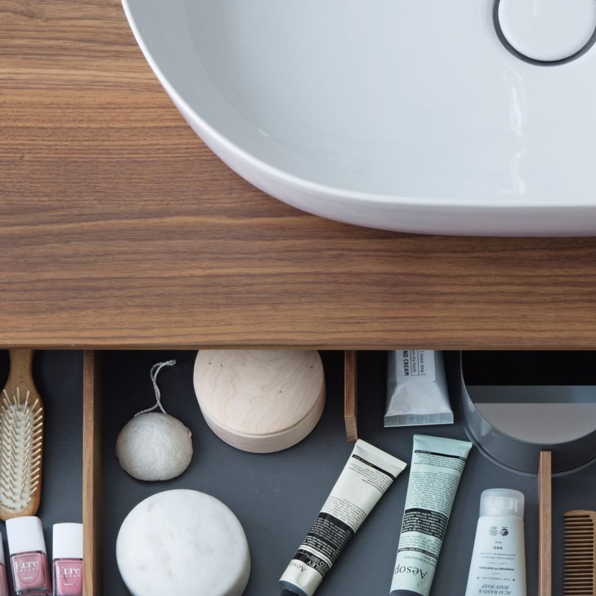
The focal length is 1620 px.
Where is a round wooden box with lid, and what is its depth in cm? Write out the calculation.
Position in the image: (260, 395)
Opposite edges: (195, 391), (325, 401)
Size in the image = √((325 - 195)² + (401 - 391)²) = 130 px
True size ≈ 10.1 cm
Distance from the camera = focal length × true size / size in the image = 1620 × 10.1 / 130 = 125.9 cm
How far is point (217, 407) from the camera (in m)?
1.259
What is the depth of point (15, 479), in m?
1.268
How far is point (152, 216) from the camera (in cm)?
109.0
